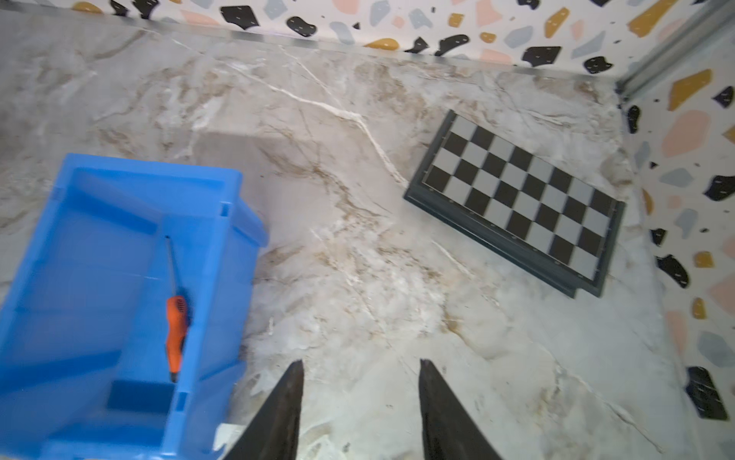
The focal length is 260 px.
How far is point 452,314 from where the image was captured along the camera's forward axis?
31.2 centimetres

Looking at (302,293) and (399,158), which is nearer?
(302,293)

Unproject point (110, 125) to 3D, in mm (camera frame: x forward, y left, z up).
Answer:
(358, 350, 132)

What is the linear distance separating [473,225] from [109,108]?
1.710ft

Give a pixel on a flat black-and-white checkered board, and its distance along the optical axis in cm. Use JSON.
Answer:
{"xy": [521, 199], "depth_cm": 31.6}

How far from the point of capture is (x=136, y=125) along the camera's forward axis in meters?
0.360

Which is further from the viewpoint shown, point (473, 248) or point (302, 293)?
point (473, 248)

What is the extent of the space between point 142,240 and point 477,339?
407 mm

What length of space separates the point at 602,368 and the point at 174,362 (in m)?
0.481

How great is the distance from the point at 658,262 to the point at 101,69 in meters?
0.881

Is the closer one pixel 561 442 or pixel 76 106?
pixel 561 442

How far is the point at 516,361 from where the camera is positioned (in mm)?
302

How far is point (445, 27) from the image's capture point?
1.313 ft

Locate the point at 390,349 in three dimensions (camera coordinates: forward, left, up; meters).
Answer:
(0.299, -0.033, -0.132)

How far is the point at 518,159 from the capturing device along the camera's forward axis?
13.03 inches

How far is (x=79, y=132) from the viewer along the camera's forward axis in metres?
0.353

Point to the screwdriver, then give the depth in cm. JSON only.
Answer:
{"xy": [176, 331], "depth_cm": 27.5}

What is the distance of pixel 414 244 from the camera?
1.094 feet

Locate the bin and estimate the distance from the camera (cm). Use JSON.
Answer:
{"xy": [100, 246], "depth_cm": 24.9}

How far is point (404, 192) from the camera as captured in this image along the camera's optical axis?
35.2cm
